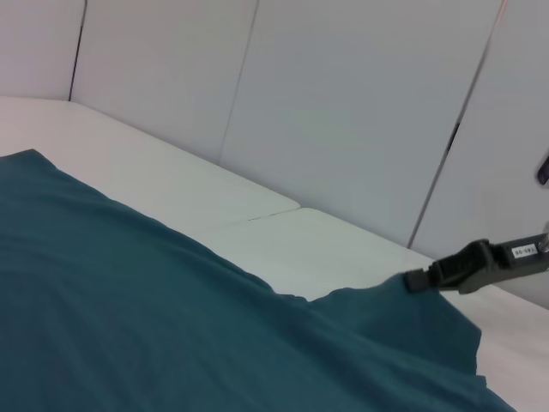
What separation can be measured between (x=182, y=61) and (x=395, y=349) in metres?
0.721

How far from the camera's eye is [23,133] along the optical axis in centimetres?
81.3

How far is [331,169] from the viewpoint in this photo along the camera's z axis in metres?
0.893

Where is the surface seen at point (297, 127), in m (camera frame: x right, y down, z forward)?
(0.049, -0.143, 0.912)

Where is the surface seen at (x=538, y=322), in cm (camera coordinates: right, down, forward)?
(35.4, 14.8, 69.4)

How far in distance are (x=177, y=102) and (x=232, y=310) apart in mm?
642

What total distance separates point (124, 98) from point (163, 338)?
778 millimetres

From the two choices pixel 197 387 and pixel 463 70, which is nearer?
pixel 197 387

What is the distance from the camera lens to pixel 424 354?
0.480 m

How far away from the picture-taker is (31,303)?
398 millimetres

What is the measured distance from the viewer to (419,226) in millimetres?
838

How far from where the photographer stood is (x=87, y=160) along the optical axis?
2.560 ft

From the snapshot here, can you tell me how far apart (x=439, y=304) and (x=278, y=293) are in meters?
0.151

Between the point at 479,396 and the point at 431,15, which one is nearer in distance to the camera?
the point at 479,396

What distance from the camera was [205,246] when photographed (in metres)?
0.575

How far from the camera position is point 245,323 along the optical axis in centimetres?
45.8

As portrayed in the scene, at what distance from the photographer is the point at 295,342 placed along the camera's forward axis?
1.478 ft

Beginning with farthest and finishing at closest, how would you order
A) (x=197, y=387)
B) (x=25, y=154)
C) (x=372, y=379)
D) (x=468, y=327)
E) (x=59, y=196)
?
(x=25, y=154), (x=59, y=196), (x=468, y=327), (x=372, y=379), (x=197, y=387)

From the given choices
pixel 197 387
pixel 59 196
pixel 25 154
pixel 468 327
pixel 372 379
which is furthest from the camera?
pixel 25 154

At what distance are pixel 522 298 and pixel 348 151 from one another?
0.345 metres

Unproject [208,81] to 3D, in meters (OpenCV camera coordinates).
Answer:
(-0.112, -0.241, 0.981)

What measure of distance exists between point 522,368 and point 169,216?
43.3 centimetres

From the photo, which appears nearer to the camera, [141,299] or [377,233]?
[141,299]
